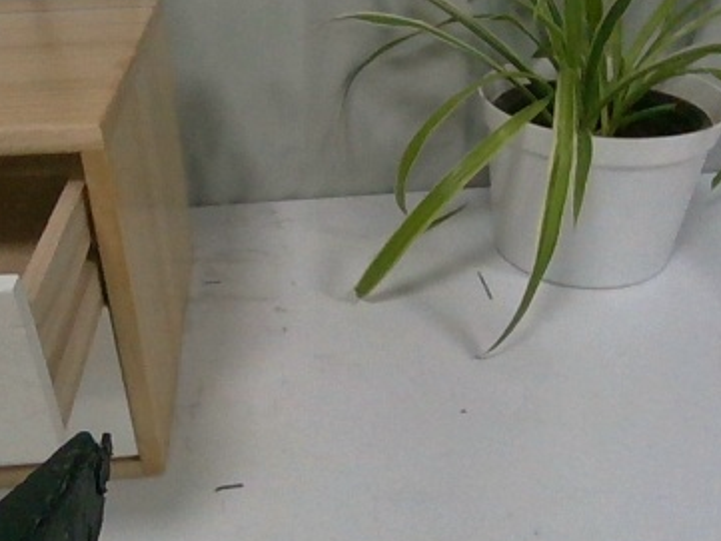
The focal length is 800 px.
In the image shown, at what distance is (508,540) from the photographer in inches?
16.46

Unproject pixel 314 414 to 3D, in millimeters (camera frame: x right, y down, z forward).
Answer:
(-29, 90, 499)

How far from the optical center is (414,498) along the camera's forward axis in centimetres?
44.2

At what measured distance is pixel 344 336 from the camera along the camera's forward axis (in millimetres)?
569

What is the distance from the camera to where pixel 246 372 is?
535 millimetres

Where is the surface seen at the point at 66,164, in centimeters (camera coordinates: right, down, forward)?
(-13.8, -5.0, 36.9)

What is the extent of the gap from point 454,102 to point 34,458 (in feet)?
1.366

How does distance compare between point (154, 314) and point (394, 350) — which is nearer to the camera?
point (154, 314)

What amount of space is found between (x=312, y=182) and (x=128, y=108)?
33.8 centimetres

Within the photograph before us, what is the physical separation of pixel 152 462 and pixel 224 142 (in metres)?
0.334

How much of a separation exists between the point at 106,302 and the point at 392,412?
7.77 inches

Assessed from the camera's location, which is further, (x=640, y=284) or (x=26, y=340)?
(x=640, y=284)

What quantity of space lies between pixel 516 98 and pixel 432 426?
0.293 metres

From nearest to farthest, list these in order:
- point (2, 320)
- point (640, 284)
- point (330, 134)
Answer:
point (2, 320), point (640, 284), point (330, 134)

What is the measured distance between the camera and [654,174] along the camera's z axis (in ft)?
1.877

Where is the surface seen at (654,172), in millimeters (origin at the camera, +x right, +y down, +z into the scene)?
(208, -70, 571)

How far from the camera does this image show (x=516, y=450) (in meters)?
0.475

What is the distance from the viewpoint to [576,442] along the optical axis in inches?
18.94

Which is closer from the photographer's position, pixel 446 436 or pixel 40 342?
pixel 40 342

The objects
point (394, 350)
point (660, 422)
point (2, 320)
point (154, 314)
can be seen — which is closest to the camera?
point (2, 320)

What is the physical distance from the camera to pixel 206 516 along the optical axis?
1.405 ft

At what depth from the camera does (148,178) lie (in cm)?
45.2

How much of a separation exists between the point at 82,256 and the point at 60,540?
10.93 inches
